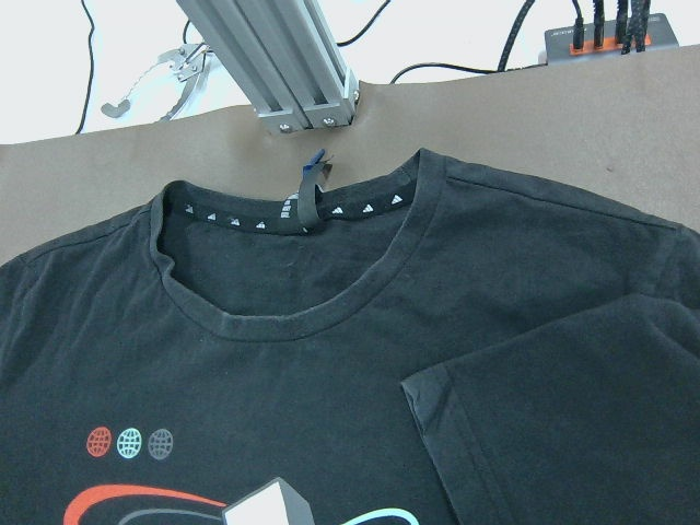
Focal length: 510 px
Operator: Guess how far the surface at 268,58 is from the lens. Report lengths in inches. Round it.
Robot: Roughly 12 in
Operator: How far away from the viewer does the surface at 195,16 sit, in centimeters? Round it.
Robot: Roughly 27 cm
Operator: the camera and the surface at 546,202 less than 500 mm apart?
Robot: Yes
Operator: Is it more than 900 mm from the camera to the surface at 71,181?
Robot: No
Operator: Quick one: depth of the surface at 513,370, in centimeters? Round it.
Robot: Roughly 26 cm
